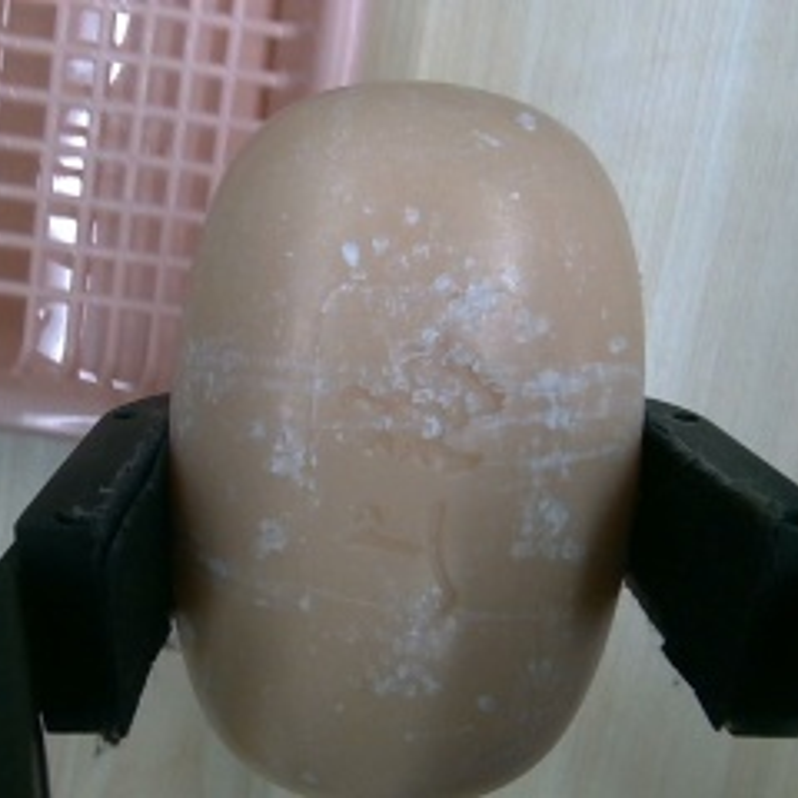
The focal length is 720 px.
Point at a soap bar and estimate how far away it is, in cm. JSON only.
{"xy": [407, 407], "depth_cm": 7.2}
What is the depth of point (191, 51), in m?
0.15
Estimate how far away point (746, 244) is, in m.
0.16
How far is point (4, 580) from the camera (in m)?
0.07
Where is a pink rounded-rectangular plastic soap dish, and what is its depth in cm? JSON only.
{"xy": [74, 108], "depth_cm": 15.5}
